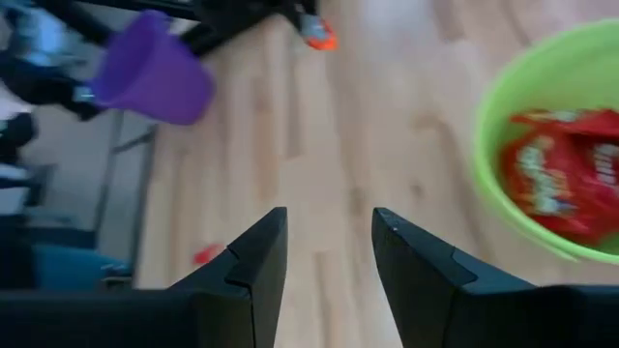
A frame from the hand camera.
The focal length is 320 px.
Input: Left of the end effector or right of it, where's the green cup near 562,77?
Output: The answer is right.
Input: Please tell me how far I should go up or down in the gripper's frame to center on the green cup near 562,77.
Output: Shift 41mm up.
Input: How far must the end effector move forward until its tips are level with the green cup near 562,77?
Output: Roughly 138mm.
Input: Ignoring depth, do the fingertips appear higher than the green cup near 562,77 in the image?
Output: No.
